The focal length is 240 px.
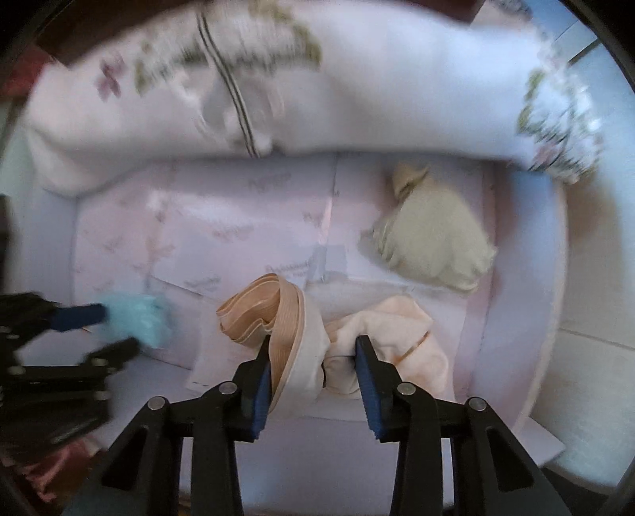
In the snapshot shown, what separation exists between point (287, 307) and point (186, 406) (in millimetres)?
62

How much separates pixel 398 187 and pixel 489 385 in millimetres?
239

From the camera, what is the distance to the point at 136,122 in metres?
0.12

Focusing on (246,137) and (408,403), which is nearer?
(408,403)

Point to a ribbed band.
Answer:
[318,334]

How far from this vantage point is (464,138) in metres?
0.13

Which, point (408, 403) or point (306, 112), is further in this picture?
point (306, 112)

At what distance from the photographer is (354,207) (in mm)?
233

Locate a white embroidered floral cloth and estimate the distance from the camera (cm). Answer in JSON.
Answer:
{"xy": [318, 87], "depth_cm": 11.0}

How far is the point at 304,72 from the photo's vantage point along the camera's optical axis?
101 millimetres

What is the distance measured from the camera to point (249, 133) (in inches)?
5.57

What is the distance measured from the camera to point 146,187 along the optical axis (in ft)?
0.75

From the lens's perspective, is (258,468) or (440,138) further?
(258,468)

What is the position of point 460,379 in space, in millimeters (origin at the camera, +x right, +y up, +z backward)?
(176, -126, -238)

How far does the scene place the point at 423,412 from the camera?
6.2cm

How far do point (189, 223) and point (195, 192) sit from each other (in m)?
0.03

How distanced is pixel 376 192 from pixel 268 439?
0.28m

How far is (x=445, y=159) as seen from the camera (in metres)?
0.23

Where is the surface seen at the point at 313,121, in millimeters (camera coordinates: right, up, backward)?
(-1, 99, -135)
